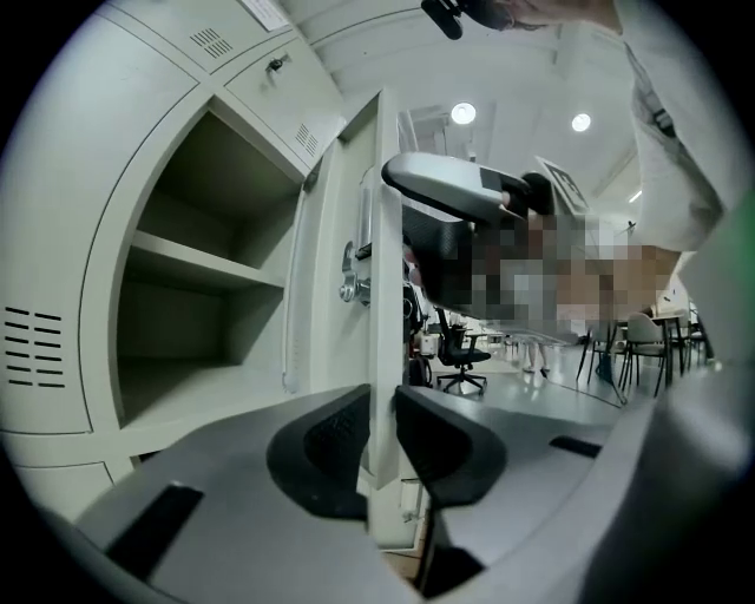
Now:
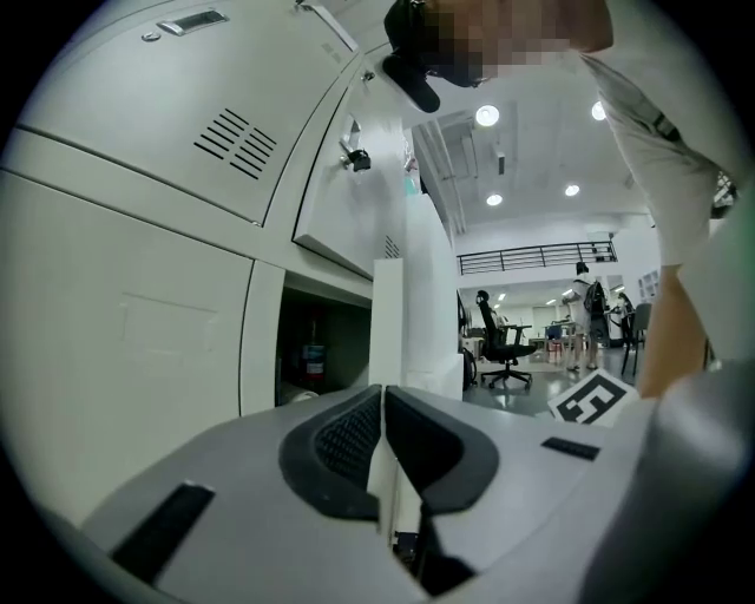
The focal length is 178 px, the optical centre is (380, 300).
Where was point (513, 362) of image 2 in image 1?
[468, 367]
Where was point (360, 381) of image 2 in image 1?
hidden
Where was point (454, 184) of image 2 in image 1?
hidden
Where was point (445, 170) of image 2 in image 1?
hidden
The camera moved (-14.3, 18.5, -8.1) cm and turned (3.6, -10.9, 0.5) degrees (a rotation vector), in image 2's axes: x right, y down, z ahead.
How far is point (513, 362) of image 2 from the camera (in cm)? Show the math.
In image 1: (468, 367)
Lens distortion: too large to triangulate
Depth: about 181.3 cm
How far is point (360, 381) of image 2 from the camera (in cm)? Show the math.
In image 1: hidden, so can't triangulate
Depth: about 42.9 cm
